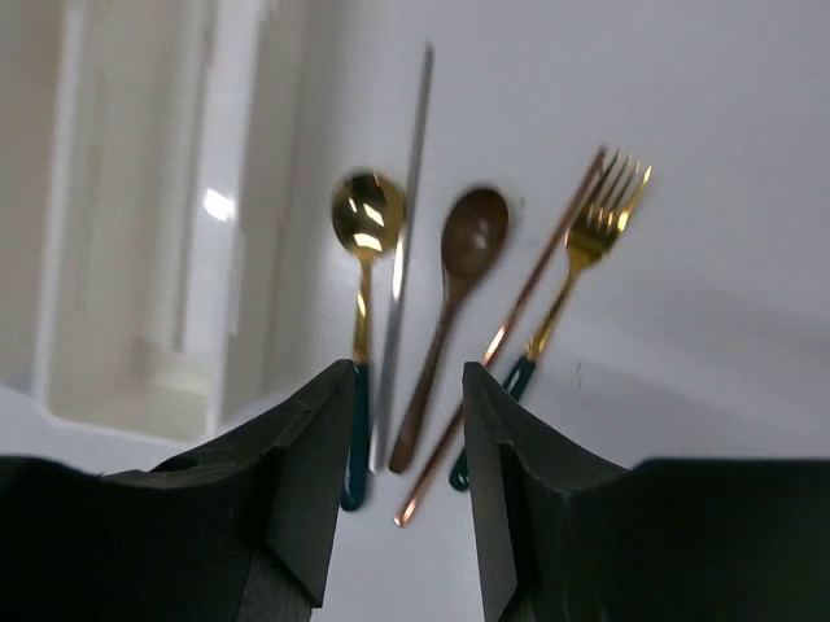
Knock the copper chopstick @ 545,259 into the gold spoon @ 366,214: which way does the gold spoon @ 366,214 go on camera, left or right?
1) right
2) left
2) left
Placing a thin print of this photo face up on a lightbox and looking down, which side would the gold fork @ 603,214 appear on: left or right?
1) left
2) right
2) right
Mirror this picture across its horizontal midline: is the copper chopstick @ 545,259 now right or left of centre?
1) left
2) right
2) right
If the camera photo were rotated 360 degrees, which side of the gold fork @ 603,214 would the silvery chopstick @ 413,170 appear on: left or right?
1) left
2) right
1) left
